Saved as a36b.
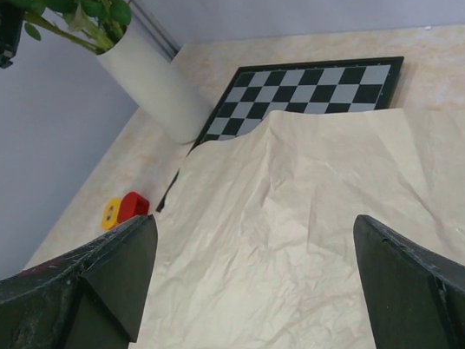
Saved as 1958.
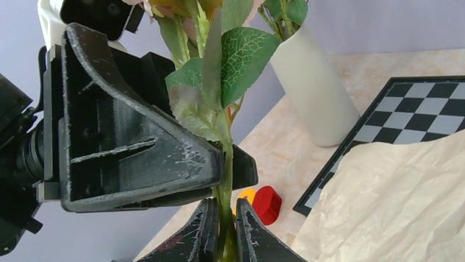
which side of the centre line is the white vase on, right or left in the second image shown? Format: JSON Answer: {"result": "right"}
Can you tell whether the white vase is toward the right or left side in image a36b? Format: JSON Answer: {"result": "left"}
